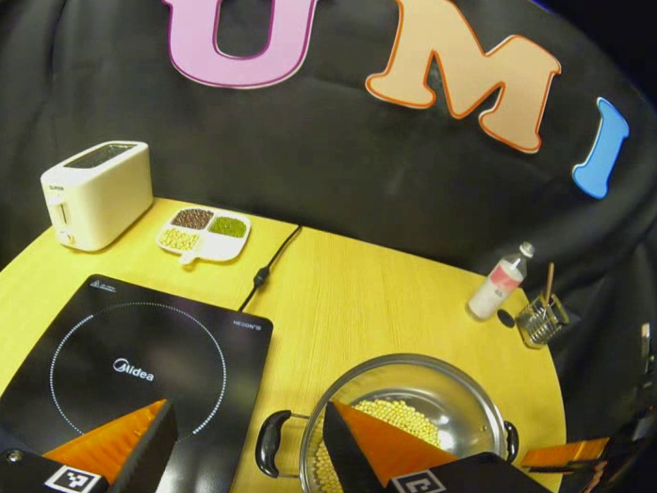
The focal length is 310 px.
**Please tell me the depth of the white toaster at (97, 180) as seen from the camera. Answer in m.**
Approx. 0.356m.

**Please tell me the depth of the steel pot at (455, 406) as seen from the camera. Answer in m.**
Approx. 0.305m.

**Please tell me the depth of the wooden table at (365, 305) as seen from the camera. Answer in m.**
Approx. 0.472m.

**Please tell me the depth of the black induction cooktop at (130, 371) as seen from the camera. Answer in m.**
Approx. 0.225m.

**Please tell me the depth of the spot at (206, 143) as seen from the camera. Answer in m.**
Approx. 0.521m.

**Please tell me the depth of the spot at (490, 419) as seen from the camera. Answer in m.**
Approx. 0.268m.

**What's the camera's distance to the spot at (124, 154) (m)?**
Approx. 0.425m.

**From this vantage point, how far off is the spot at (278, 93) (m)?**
Approx. 0.454m.

